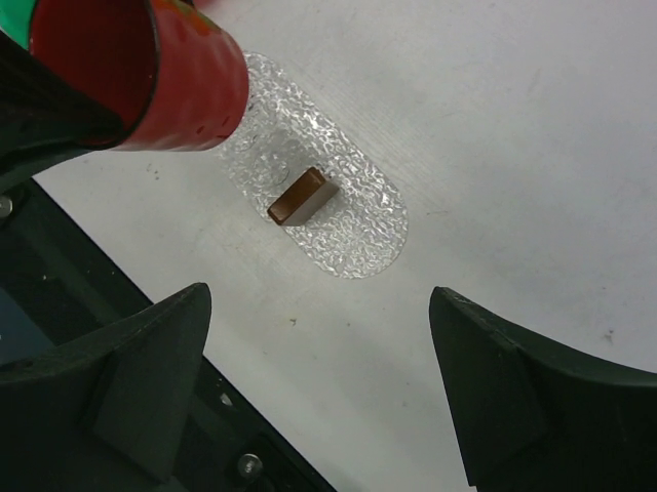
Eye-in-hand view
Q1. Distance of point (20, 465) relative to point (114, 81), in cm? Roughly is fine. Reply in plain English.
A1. Point (114, 81) and point (20, 465) sit about 24 cm from each other.

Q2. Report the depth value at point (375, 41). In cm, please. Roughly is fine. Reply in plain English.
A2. The camera depth at point (375, 41) is 42 cm.

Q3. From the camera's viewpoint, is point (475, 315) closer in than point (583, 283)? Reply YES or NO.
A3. YES.

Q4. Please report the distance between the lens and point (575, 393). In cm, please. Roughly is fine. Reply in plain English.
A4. Point (575, 393) sits 6 cm from the camera.

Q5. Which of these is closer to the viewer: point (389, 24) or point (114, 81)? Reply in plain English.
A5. Of point (389, 24) and point (114, 81), the camera is closer to point (114, 81).

